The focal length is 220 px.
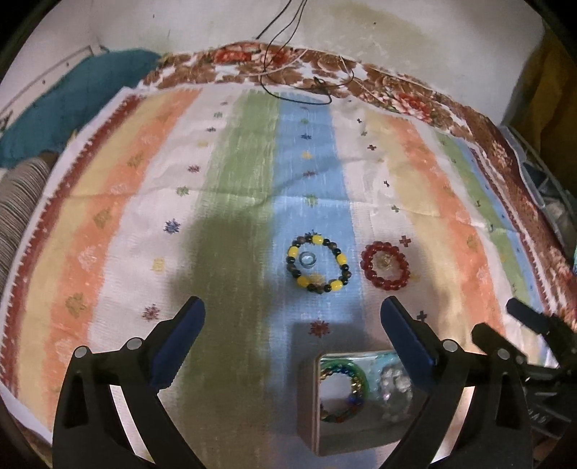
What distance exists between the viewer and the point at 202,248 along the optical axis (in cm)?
25.2

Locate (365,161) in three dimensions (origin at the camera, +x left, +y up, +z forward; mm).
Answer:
(-137, 143, 384)

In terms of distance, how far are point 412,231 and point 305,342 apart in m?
0.24

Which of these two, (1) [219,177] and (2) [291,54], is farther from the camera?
(2) [291,54]

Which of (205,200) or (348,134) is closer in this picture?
(205,200)

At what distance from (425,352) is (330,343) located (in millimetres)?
173

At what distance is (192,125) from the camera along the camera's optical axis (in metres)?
0.38

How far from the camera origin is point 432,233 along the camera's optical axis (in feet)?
1.06

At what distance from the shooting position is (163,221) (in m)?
0.26

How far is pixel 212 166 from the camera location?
12.90 inches

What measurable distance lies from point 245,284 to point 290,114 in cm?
39.5

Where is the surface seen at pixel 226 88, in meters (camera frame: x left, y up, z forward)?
(0.180, 0.409, 0.488)

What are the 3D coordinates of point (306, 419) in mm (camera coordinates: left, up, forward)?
(-12, -155, 142)

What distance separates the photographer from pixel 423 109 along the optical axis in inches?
24.34

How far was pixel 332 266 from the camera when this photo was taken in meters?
0.27

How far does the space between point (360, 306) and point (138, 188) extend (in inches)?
14.24

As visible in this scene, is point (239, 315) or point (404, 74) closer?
point (239, 315)

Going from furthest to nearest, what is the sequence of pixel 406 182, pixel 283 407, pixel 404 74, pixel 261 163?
pixel 404 74 > pixel 406 182 > pixel 261 163 > pixel 283 407

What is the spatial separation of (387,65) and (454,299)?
2.967 ft

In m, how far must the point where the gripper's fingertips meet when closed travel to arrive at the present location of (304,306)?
0.12

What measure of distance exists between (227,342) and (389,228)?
26.8 cm

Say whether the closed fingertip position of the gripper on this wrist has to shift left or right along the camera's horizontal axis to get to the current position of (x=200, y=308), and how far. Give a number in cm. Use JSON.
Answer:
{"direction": "left", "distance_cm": 4.7}

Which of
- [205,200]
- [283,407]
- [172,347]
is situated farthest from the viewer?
[205,200]

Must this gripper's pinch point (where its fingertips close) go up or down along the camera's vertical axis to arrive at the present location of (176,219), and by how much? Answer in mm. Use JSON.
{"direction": "up", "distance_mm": 60}

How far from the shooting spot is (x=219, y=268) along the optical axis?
0.797ft

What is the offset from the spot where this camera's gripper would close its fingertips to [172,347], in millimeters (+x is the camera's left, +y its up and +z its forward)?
(47, -9, -60)

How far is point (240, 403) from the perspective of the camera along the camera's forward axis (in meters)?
0.17
